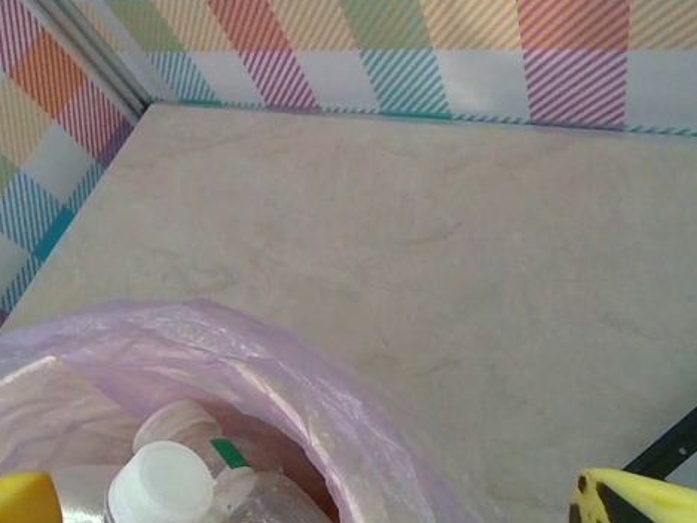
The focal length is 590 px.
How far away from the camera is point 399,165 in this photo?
63.9 centimetres

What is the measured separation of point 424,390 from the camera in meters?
0.50

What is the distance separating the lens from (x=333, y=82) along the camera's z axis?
70.0 cm

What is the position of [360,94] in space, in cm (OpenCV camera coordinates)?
(1.3, -19.7, 69.9)

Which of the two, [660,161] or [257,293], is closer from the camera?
[660,161]

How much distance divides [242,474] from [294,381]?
0.09 m

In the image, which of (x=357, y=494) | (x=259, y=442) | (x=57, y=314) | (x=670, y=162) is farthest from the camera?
(x=57, y=314)

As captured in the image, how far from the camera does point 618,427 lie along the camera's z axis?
0.43m

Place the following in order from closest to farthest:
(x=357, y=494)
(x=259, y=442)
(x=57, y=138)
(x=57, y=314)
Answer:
(x=357, y=494) → (x=259, y=442) → (x=57, y=314) → (x=57, y=138)

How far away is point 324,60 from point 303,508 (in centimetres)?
54.7

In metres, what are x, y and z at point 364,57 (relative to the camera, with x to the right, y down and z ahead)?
(0.017, -0.221, 0.643)

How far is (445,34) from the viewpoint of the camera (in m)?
0.58

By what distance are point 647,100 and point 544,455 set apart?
0.33 meters

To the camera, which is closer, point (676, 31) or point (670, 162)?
point (676, 31)

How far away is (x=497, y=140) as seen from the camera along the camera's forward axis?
61.1 cm

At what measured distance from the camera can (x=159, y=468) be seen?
0.18 m

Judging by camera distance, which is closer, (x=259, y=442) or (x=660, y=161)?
(x=259, y=442)

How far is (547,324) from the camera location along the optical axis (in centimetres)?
49.2

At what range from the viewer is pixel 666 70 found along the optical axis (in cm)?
51.4

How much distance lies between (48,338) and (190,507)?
107 mm

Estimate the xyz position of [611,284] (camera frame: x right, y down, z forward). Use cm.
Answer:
(21.4, 1.9, 49.2)

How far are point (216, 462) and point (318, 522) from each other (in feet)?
0.18

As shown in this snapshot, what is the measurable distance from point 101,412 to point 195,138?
583mm
